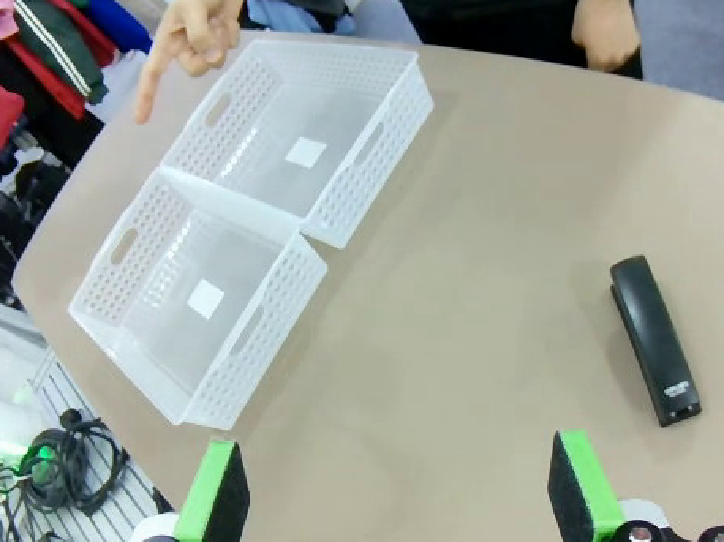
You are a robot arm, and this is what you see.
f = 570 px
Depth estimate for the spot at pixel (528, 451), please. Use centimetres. Roughly 40.1 cm from the viewpoint.
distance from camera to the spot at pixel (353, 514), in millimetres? Its depth is about 445 mm.
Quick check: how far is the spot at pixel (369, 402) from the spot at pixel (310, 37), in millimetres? Just about 561 mm.
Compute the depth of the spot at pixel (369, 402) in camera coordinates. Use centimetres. Close to 48.7 cm.
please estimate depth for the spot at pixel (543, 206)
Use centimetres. It's about 48.8 cm away.
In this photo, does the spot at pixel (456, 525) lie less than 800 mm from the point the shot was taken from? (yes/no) Yes.
